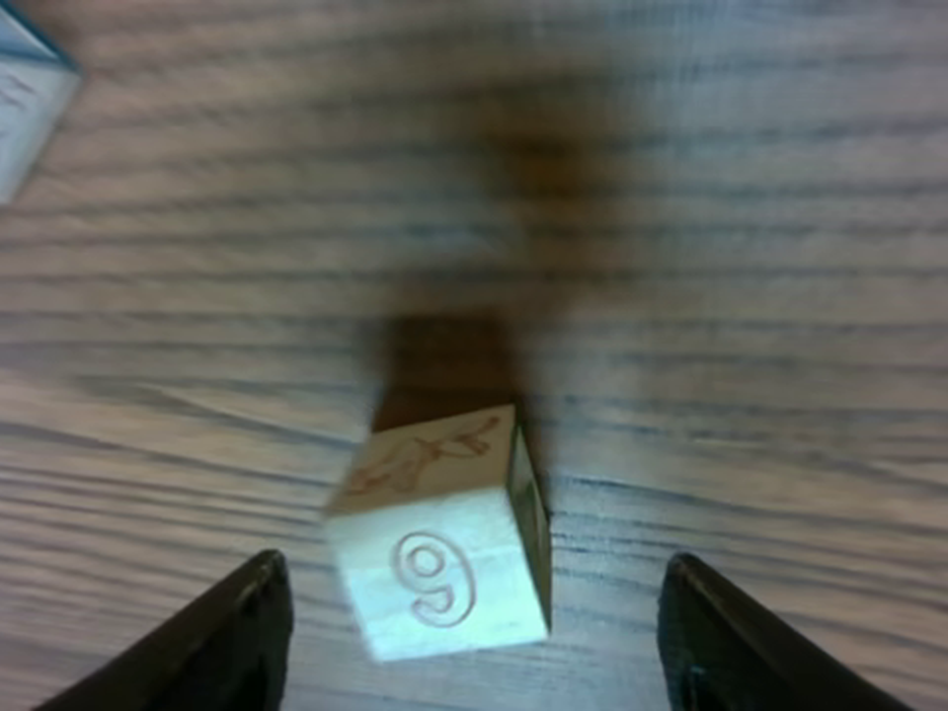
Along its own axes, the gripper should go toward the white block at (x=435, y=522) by 0.5 centimetres to the left and 0.7 centimetres up.
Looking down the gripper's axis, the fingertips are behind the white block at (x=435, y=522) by 0.6 centimetres.
